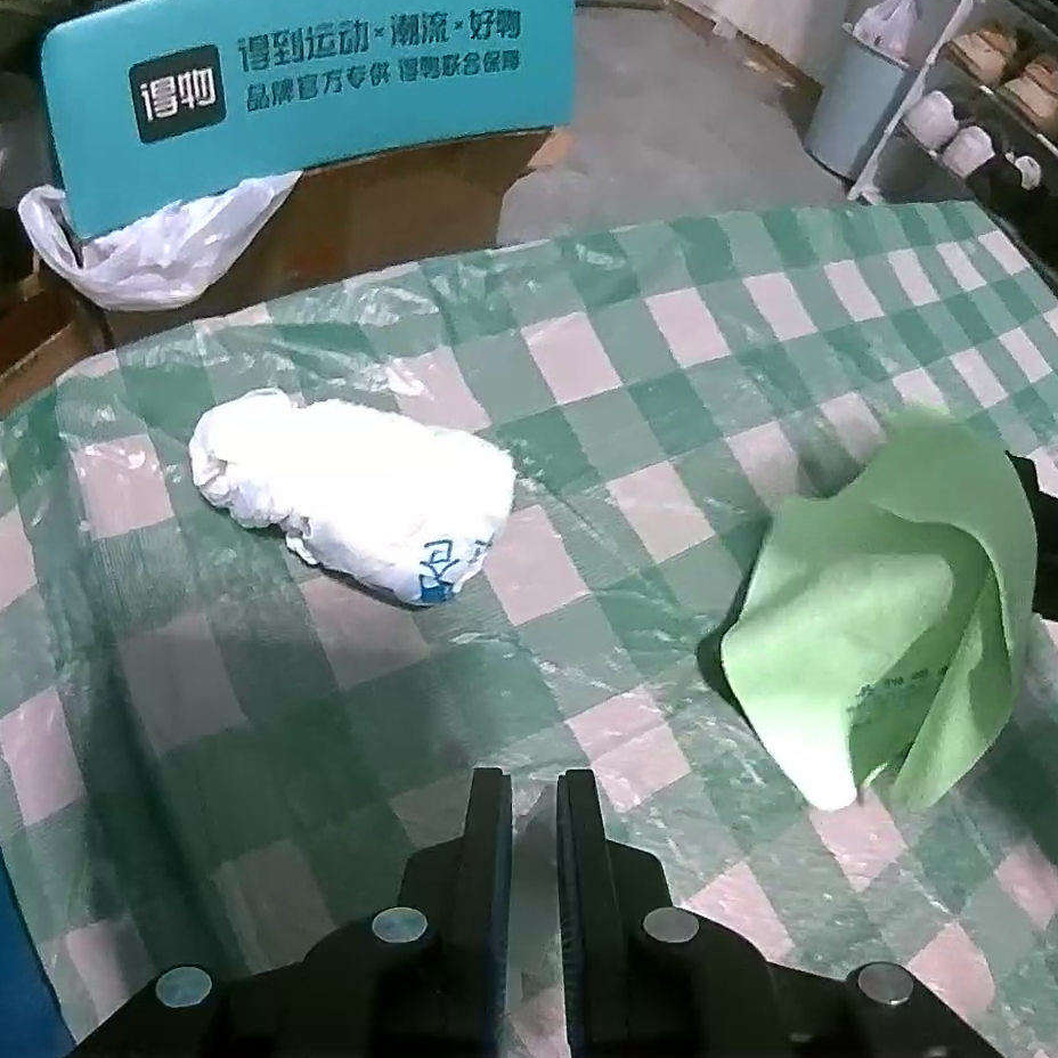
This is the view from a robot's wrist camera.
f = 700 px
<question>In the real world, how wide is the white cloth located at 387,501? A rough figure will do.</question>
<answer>5 cm</answer>
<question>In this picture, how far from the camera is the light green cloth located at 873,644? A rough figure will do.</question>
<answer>19 cm</answer>
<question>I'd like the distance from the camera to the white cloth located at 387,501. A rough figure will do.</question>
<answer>18 cm</answer>
